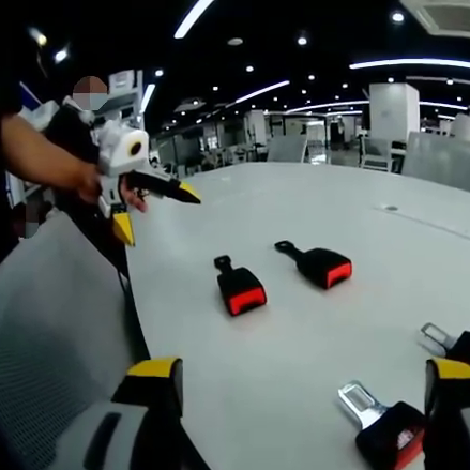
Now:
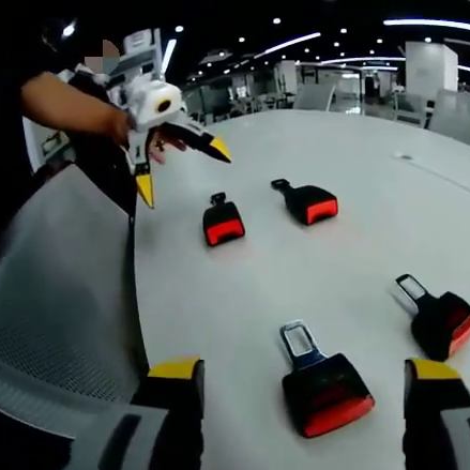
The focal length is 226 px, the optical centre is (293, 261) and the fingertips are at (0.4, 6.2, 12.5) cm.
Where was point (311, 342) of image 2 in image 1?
[370, 396]
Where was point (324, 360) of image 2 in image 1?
[389, 409]
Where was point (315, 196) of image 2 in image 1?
[330, 260]
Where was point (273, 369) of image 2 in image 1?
[340, 429]
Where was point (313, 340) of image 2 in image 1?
[372, 395]
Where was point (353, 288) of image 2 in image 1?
[386, 343]
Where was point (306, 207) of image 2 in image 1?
[326, 272]
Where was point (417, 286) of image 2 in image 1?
[438, 332]
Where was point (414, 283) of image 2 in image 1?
[436, 329]
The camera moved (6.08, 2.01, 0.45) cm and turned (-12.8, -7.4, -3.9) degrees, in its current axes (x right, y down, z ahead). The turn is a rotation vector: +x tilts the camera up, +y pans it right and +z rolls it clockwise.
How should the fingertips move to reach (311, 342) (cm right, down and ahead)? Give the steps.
In image 1: (370, 396)
Lens distortion: too large to triangulate
Estimated depth ≈ 16.3 cm
Right of the camera ≈ 1.3 cm
Down from the camera ≈ 6.1 cm
From the fingertips = (right, down, depth) − fingertips = (1.3, 6.1, 16.3) − (0.4, 6.2, 12.5) = (0.9, -0.1, 3.8) cm
Between the fingers? no
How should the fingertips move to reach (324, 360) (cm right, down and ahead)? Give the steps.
In image 1: (389, 409)
Lens distortion: too large to triangulate
Estimated depth ≈ 13.5 cm
Right of the camera ≈ 2.0 cm
Down from the camera ≈ 6.3 cm
From the fingertips = (right, down, depth) − fingertips = (2.0, 6.3, 13.5) − (0.4, 6.2, 12.5) = (1.6, 0.1, 1.0) cm
Between the fingers? maybe
